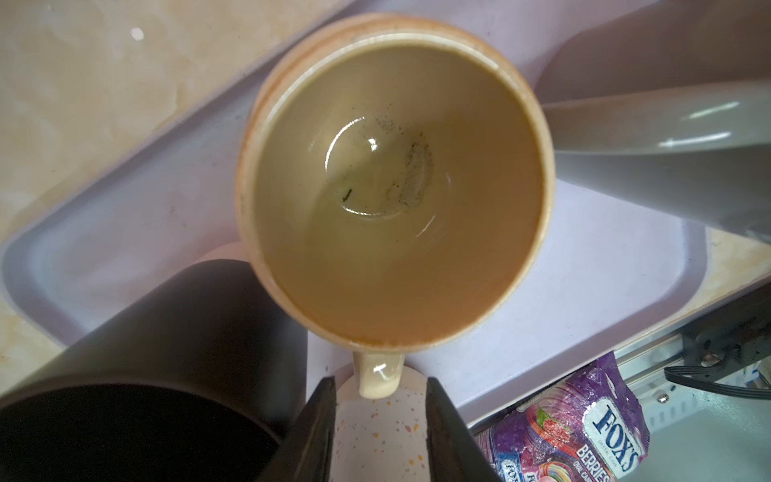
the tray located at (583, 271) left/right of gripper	right
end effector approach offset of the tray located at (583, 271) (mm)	100
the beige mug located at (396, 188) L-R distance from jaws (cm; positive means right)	1.1
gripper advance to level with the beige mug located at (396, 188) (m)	0.074
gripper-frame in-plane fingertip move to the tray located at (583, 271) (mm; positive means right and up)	150, -21
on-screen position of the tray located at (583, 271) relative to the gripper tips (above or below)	above
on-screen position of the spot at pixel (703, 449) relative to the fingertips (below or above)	below
